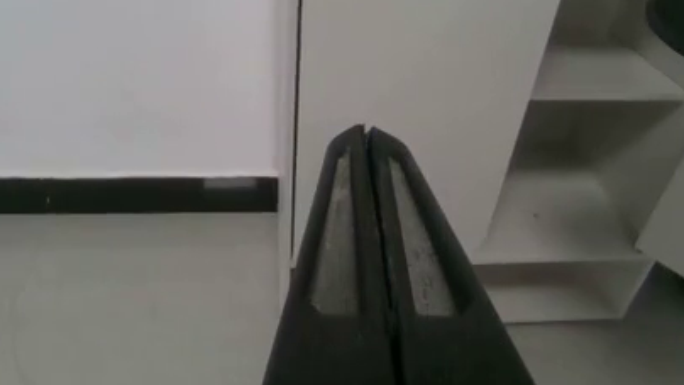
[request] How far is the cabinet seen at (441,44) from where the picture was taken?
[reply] 562 millimeters
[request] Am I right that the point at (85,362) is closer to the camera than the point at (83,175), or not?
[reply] yes
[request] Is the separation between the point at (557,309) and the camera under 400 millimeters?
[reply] no
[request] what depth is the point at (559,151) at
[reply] 965 millimeters
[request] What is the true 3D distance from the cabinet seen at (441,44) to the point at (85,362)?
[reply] 623 millimeters
